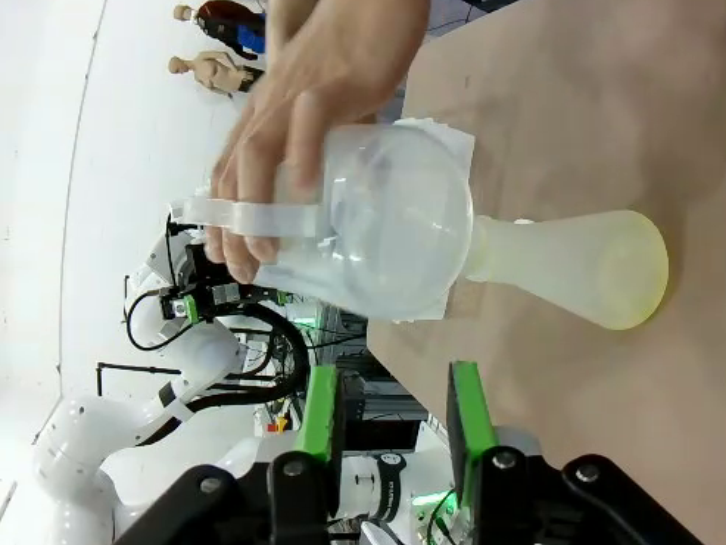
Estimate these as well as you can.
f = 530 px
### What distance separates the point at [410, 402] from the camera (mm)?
2294mm.

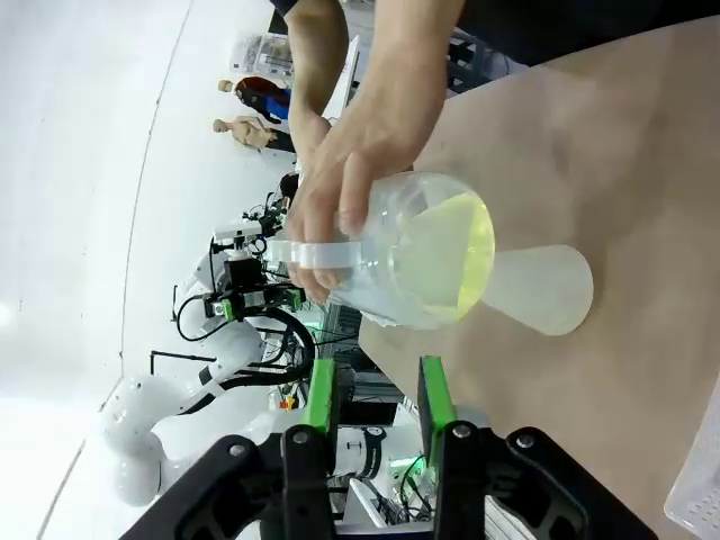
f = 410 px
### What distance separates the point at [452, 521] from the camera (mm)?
78mm.

